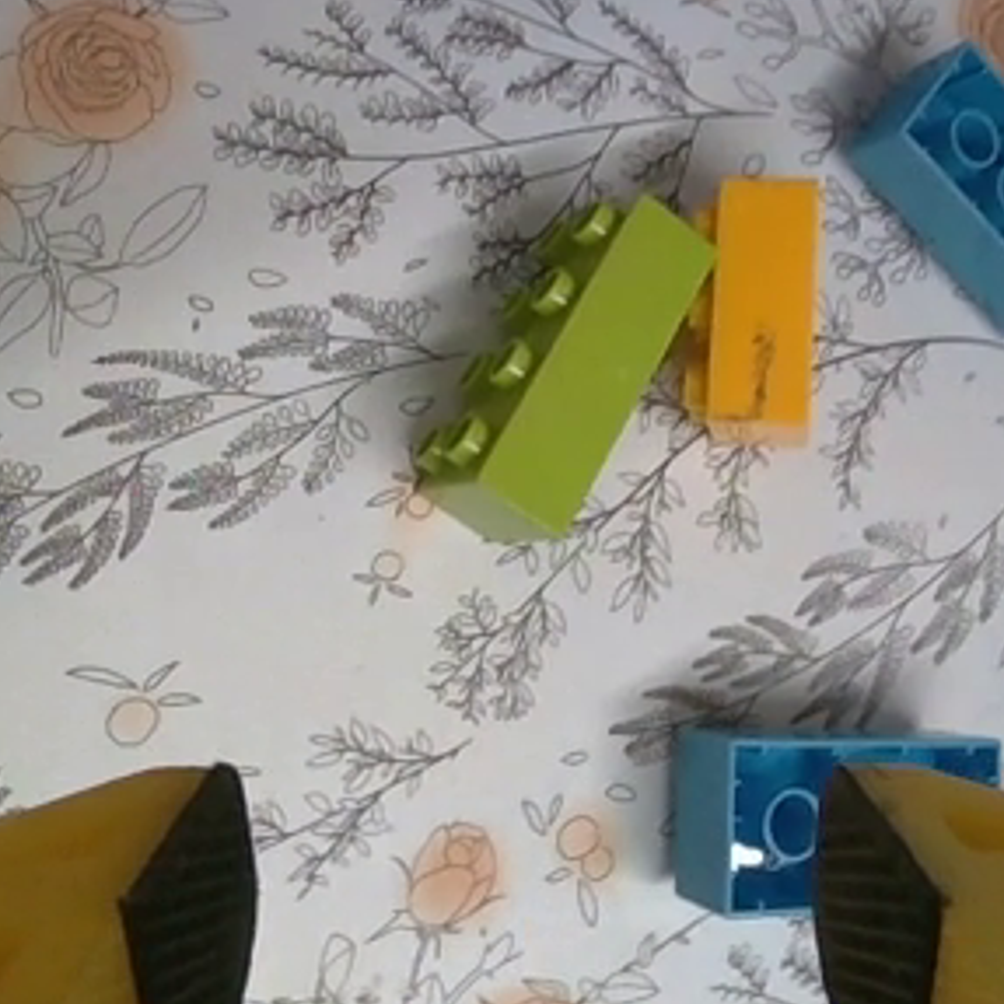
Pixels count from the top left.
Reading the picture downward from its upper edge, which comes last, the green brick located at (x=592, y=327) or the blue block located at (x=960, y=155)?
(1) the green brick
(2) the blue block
(1)

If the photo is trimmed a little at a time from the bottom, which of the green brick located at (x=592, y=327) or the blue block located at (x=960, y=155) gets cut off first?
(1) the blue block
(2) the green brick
(2)

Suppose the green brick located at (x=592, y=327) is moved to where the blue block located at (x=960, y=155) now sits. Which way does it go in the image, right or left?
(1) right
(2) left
(1)

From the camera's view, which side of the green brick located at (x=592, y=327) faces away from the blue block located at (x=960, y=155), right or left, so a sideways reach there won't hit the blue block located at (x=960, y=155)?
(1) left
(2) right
(1)

